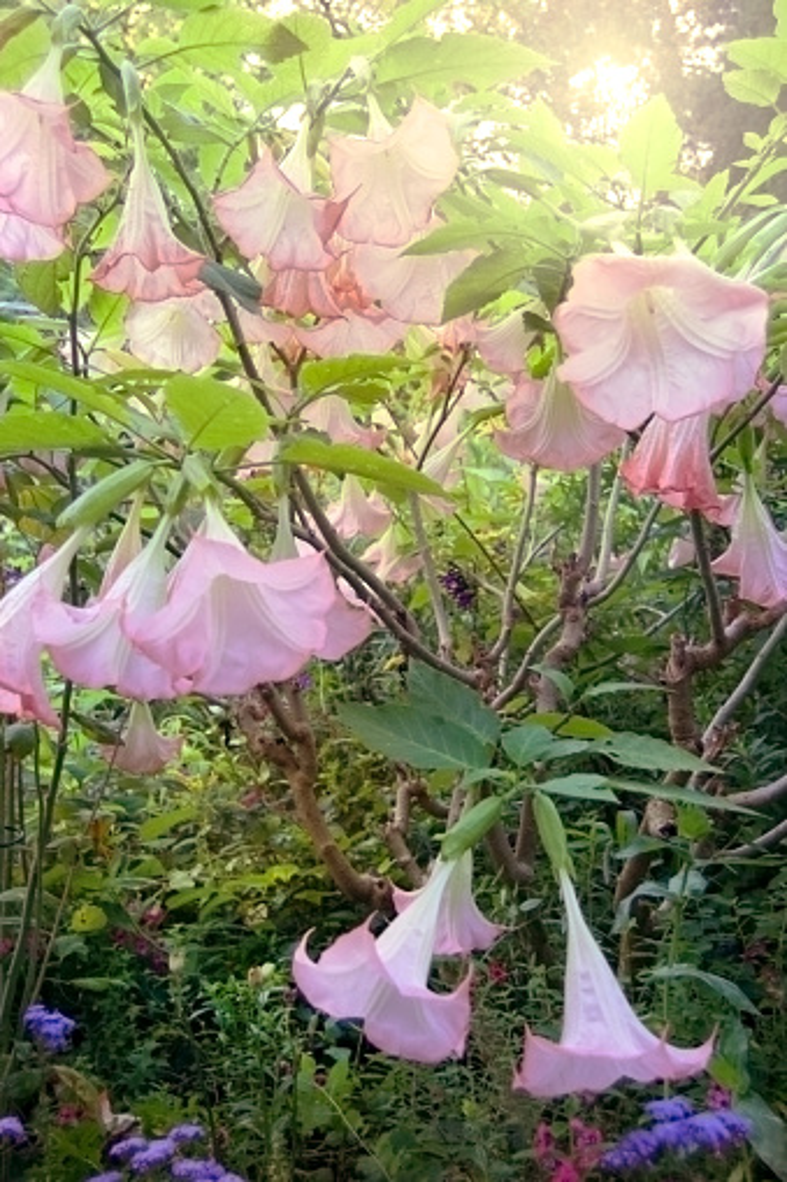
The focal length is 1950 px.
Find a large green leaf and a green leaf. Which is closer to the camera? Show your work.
Large green leaf: pixel (358, 465), depth ≈ 162.7 cm
Green leaf: pixel (456, 61), depth ≈ 185.6 cm
Compare the depths: 162.7 < 185.6
Closer: large green leaf
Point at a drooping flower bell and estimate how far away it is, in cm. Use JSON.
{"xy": [147, 231], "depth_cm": 180.4}
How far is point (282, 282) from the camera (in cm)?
192.0
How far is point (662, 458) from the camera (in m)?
1.793
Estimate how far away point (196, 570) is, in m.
1.518
